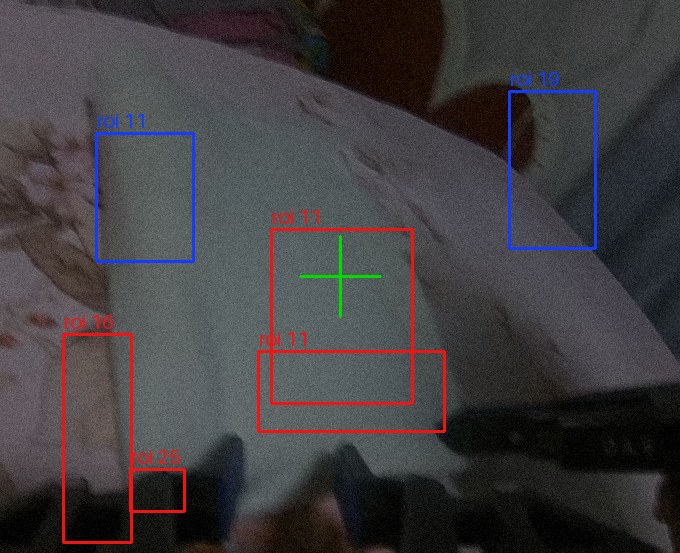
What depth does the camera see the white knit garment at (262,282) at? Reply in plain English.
21.4 cm.
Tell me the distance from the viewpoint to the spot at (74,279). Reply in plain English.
Depth: 17.8 cm.
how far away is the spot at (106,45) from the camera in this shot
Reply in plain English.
Close to 37.8 cm.
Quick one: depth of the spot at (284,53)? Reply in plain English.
That's 138.9 cm.
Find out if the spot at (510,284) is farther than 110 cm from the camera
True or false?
false
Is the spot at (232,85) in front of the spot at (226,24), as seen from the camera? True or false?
true
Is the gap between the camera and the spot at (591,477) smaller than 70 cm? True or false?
true
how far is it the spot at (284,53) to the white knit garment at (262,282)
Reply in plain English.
Close to 136.2 cm.
